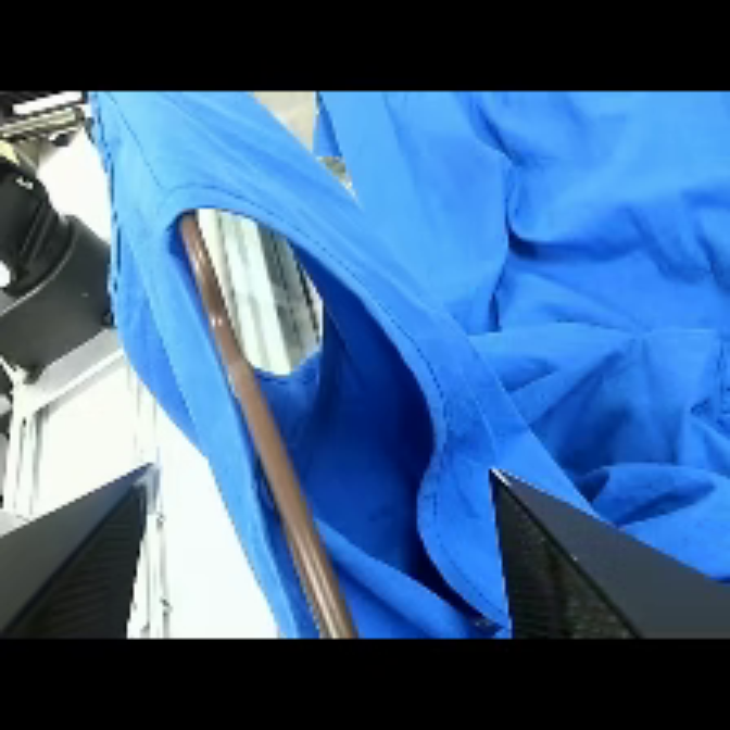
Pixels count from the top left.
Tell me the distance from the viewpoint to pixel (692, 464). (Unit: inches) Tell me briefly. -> The depth is 12.4 inches.
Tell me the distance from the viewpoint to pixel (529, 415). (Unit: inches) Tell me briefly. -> The depth is 15.3 inches.
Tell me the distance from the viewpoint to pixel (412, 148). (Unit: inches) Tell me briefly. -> The depth is 22.4 inches.
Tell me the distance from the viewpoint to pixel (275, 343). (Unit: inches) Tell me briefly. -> The depth is 23.5 inches.
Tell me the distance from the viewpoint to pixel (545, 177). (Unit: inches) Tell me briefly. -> The depth is 19.8 inches.
